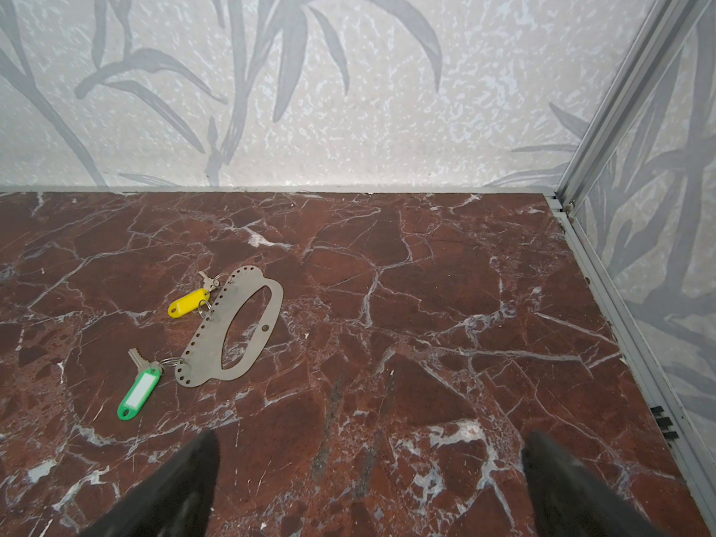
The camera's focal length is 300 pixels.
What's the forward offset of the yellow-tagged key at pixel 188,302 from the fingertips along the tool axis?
approximately 24.9 cm
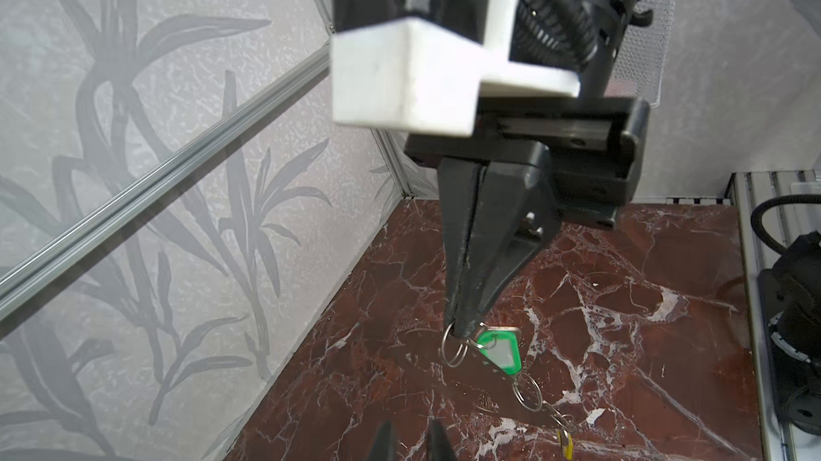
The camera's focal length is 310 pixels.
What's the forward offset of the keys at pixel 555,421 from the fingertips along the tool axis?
approximately 21.5 cm
